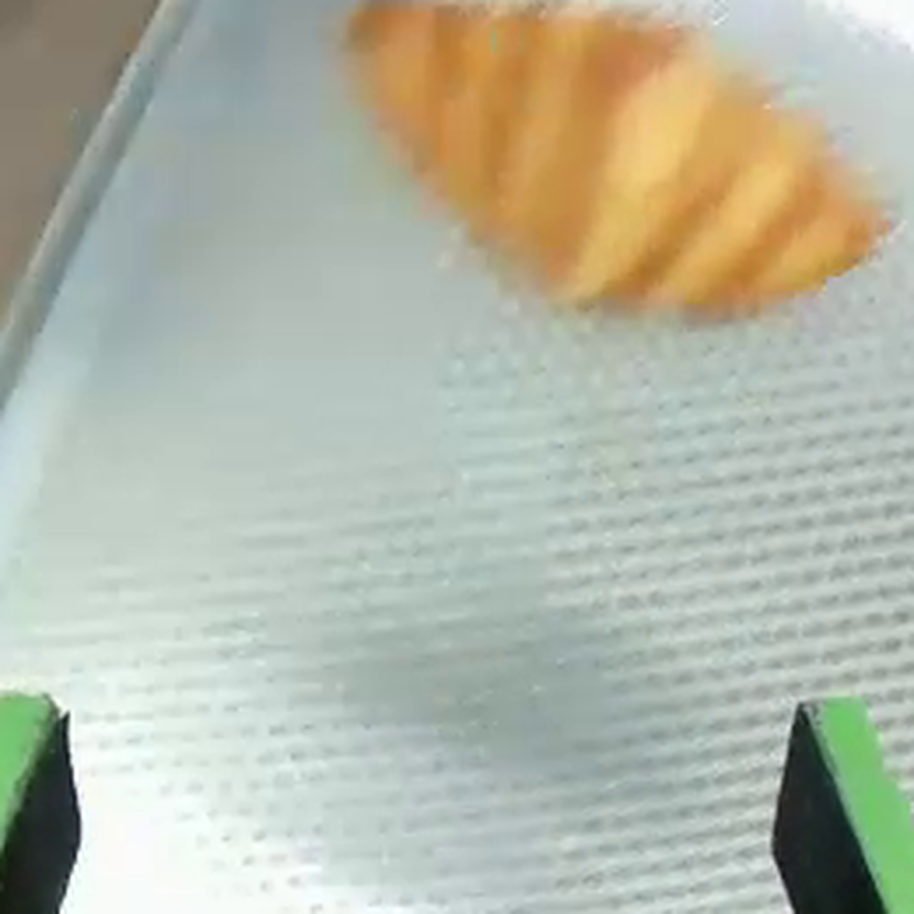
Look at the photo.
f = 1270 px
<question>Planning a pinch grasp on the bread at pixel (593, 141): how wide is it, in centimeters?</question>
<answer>Roughly 7.3 centimeters</answer>
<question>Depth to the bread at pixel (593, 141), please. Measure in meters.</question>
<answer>Roughly 0.295 meters</answer>
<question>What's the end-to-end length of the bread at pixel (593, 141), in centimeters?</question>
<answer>Roughly 11.9 centimeters</answer>
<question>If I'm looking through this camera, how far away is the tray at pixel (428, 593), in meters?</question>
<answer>Roughly 0.329 meters</answer>
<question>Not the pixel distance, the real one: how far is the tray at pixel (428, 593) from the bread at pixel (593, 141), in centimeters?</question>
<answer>Roughly 12.4 centimeters</answer>
